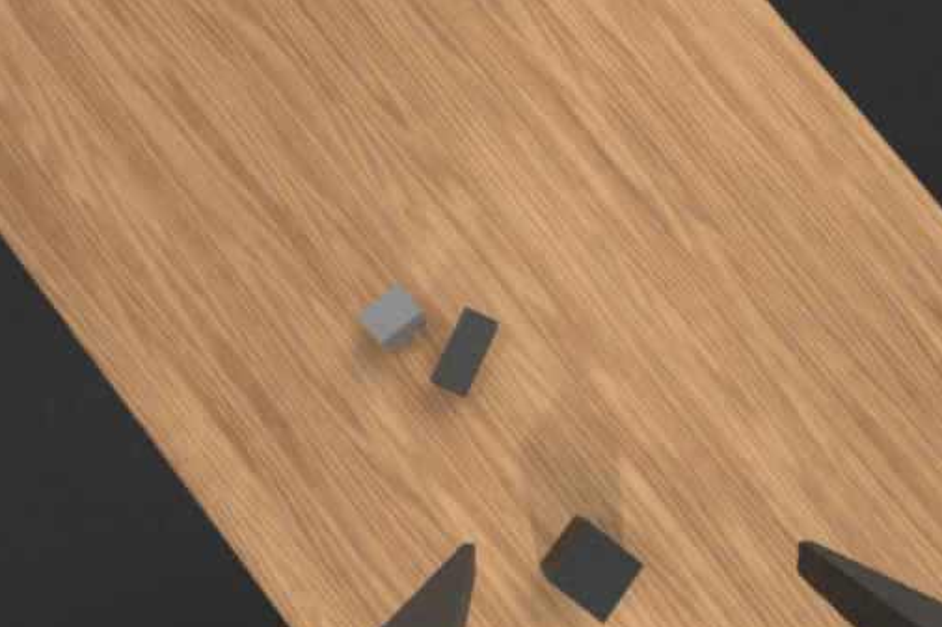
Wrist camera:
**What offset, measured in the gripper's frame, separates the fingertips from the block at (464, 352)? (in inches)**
left by 3.2 inches, up by 2.3 inches and forward by 7.8 inches

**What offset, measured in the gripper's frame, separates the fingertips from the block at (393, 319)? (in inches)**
left by 5.0 inches, up by 3.3 inches and forward by 7.4 inches

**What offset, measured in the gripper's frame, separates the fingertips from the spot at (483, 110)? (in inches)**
left by 2.8 inches, up by 9.9 inches and forward by 10.7 inches

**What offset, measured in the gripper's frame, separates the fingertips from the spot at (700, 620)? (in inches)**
right by 3.6 inches, down by 5.4 inches and forward by 7.5 inches

